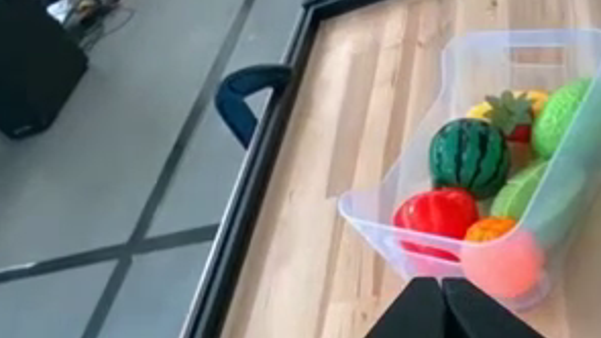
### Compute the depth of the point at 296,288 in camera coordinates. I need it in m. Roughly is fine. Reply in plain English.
The point at 296,288 sits 0.52 meters from the camera.

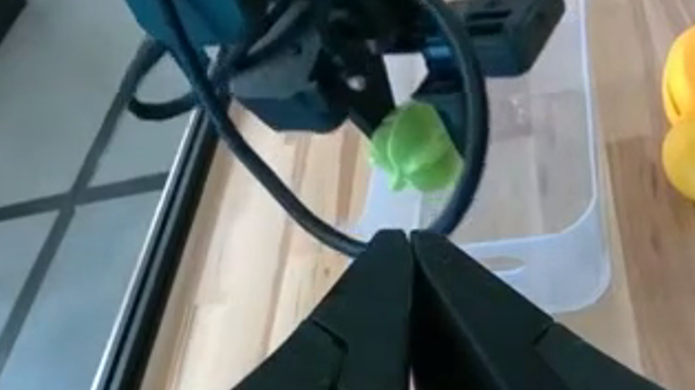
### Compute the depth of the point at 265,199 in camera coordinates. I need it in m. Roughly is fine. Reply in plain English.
The point at 265,199 sits 0.56 meters from the camera.

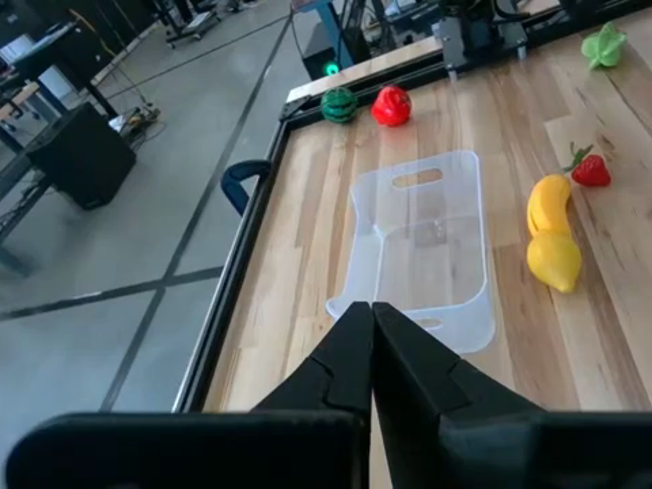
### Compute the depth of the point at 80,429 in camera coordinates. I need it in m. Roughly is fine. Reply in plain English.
The point at 80,429 sits 0.03 meters from the camera.

